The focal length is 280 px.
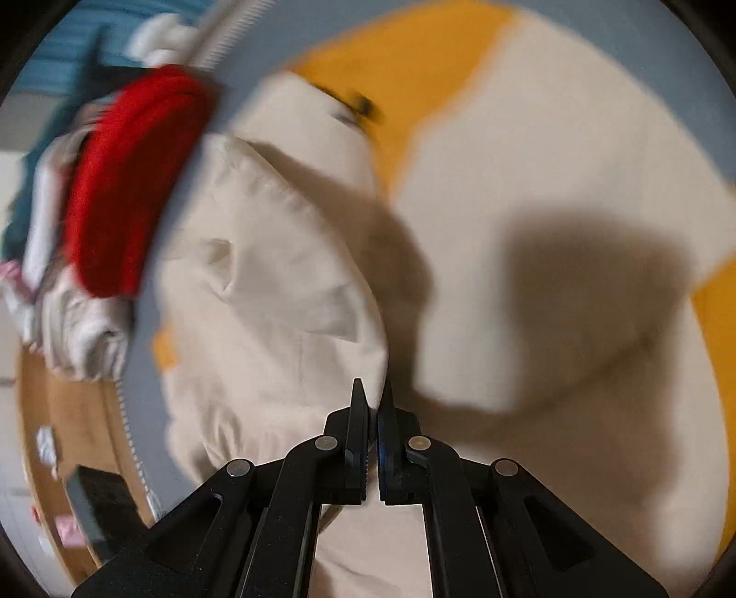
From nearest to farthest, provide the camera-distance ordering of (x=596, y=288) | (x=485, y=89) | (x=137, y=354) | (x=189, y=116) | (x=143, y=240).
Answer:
(x=596, y=288) → (x=485, y=89) → (x=189, y=116) → (x=143, y=240) → (x=137, y=354)

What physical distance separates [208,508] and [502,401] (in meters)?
0.122

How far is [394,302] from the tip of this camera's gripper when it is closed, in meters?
0.047

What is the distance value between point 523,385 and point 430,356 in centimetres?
4.8

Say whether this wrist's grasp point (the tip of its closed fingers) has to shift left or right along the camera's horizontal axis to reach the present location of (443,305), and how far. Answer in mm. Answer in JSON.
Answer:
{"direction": "right", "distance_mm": 34}

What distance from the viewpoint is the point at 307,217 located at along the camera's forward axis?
0.144 m

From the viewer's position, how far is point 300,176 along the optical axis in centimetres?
17.2

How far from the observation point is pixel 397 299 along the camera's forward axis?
146mm

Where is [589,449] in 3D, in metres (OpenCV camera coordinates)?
(0.098, 0.061, 0.088)

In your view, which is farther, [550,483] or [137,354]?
[137,354]

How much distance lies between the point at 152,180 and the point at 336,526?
635mm

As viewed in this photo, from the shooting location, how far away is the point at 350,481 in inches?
2.76

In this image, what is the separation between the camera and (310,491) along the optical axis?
0.061 m

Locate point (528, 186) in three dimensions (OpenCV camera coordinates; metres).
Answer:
(0.074, -0.059, 0.108)

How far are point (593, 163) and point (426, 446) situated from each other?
138 mm

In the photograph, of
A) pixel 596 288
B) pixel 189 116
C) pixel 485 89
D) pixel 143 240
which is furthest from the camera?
pixel 143 240

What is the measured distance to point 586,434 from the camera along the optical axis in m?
0.090

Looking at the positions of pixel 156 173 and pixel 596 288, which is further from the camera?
pixel 156 173

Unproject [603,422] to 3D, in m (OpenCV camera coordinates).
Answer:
(0.101, 0.048, 0.085)

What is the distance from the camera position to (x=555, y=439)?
0.100 meters

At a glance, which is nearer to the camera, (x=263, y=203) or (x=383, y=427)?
(x=383, y=427)

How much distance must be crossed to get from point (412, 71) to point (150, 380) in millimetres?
713

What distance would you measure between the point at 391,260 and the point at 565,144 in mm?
111

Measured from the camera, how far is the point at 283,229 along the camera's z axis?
0.486 ft

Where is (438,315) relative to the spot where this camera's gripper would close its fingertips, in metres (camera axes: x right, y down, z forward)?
(0.032, -0.035, 0.006)

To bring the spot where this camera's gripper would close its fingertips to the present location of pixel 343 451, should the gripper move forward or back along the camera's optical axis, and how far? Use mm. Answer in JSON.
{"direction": "back", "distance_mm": 48}

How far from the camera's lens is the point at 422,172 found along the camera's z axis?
0.449 feet
